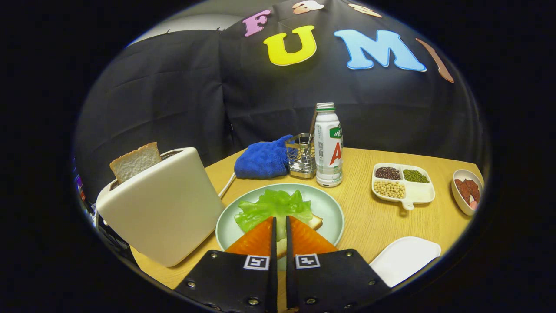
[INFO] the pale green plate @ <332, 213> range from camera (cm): 20
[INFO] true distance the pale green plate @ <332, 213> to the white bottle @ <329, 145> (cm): 13
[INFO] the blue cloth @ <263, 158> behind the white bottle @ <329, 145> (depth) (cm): 12
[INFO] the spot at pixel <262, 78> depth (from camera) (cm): 60
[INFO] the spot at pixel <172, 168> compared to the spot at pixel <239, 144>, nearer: spot at pixel <172, 168>
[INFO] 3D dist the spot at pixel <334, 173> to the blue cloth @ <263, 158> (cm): 19
